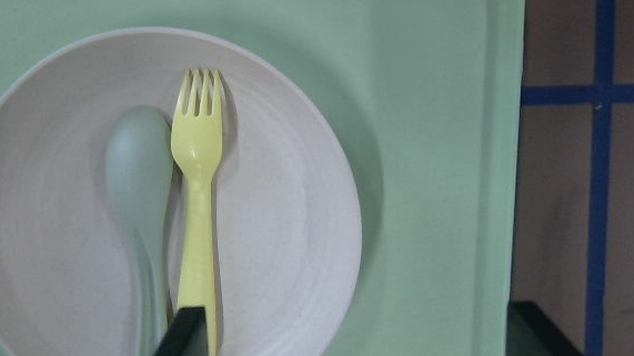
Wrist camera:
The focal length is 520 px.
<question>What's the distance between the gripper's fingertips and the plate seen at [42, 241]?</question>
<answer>19.5 cm</answer>
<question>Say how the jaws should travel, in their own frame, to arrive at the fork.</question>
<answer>7.2 cm left, 4.5 cm up, 10.1 cm forward</answer>
